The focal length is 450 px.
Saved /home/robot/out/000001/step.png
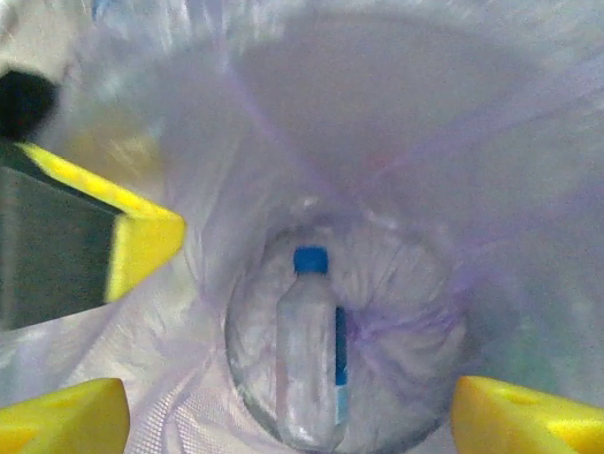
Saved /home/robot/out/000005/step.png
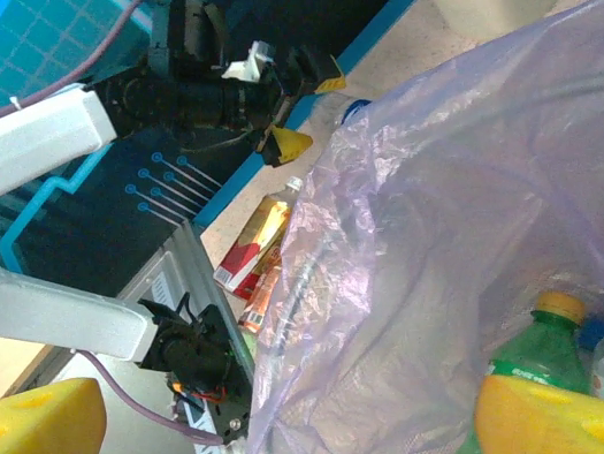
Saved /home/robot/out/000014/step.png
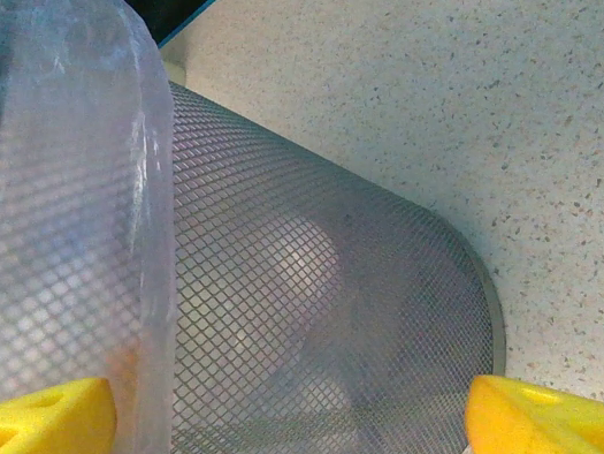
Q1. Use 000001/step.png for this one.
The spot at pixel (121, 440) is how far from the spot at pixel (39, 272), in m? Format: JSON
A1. {"value_m": 0.074}

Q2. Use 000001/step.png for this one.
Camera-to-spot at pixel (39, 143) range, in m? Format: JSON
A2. {"value_m": 0.212}

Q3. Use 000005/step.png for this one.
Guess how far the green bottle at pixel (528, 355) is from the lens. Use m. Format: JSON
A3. {"value_m": 0.311}

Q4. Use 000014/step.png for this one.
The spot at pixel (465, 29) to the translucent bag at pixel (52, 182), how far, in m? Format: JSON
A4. {"value_m": 0.324}

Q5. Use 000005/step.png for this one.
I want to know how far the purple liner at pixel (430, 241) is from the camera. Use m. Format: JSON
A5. {"value_m": 0.242}

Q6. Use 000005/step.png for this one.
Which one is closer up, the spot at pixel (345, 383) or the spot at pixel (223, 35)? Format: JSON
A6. {"value": "spot at pixel (345, 383)"}

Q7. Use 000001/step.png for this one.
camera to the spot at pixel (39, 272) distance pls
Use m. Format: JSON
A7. {"value_m": 0.138}

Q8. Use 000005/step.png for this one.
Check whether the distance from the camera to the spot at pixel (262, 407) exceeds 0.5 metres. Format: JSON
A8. {"value": false}

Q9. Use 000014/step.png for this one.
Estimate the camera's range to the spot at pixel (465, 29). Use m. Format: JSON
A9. {"value_m": 0.338}

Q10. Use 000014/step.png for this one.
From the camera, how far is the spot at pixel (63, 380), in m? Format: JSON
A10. {"value_m": 0.100}

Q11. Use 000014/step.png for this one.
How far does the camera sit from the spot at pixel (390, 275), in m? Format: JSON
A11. {"value_m": 0.218}

